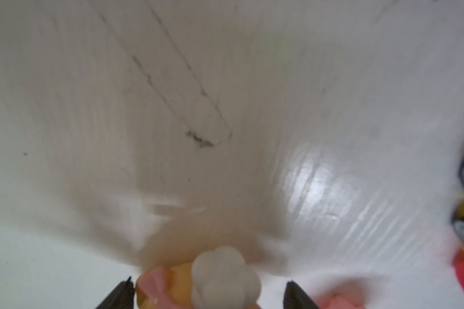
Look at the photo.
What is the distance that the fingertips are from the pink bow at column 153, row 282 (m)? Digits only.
0.026
